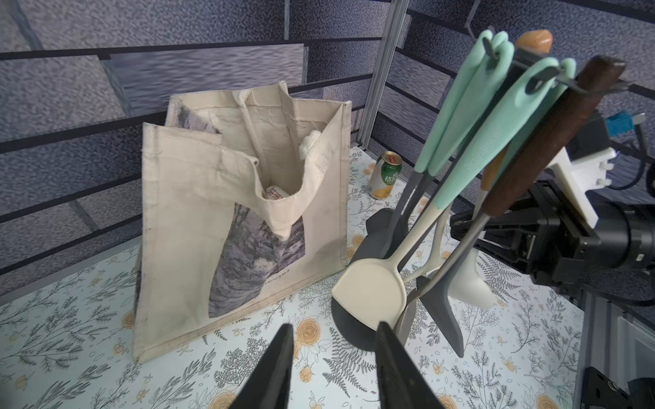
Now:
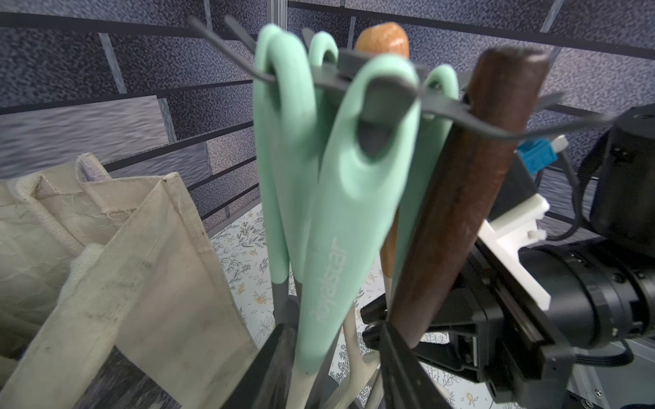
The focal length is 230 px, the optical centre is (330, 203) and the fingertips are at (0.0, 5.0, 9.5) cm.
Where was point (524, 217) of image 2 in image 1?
[595, 159]
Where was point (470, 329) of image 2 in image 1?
[533, 228]
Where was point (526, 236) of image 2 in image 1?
[595, 182]
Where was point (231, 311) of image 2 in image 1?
[342, 208]
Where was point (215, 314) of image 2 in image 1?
[333, 206]
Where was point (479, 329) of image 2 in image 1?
[539, 229]
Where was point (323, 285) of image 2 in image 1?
[482, 147]
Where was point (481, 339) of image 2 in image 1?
[539, 237]
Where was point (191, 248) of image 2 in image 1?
[339, 154]
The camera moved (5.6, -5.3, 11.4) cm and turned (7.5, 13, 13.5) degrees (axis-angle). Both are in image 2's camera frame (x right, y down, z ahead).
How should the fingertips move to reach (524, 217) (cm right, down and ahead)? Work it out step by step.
In image 1: (595, 159)
Lens distortion: small, but non-square pixels can throw off triangulation
Estimated depth ≈ 10.7 cm
Right of the camera = (x - centre x) · depth / focal length = (524 - 330) · 10.7 / 230 = 9.0 cm
Down from the camera = (y - centre y) · depth / focal length = (217 - 203) · 10.7 / 230 = 0.7 cm
Offset = (right, down, depth) - fingertips = (9.0, 0.7, 10.7) - (0.0, 5.0, 9.5) = (9.0, -4.3, 1.2) cm
Between the fingers? no
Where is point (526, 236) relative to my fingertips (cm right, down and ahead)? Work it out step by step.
In image 1: (595, 182)
Lens distortion: small
Corrected for the turn = (595, 182) rotated by (-7.5, -13, -13.5) degrees = (489, 169)
Parallax in y = 169 - 236 = -67 px
Pixels from centre = 169 - 203 = -34 px
Depth = (focal length · move down - pixels from centre · move ahead) / parallax = (230 · (-5.3) - (-34) · 11.4) / (-67) = (-1219 - (-387.6)) / (-67) = -831.4 / (-67) = 12.4 cm
Right of the camera = (x - centre x) · depth / focal length = (526 - 330) · 12.4 / 230 = 10.6 cm
Down from the camera = (y - centre y) · depth / focal length = (236 - 203) · 12.4 / 230 = 1.8 cm
Offset = (right, down, depth) - fingertips = (10.6, 1.8, 12.4) - (0.0, 5.0, 9.5) = (10.6, -3.2, 2.9) cm
Between the fingers? no
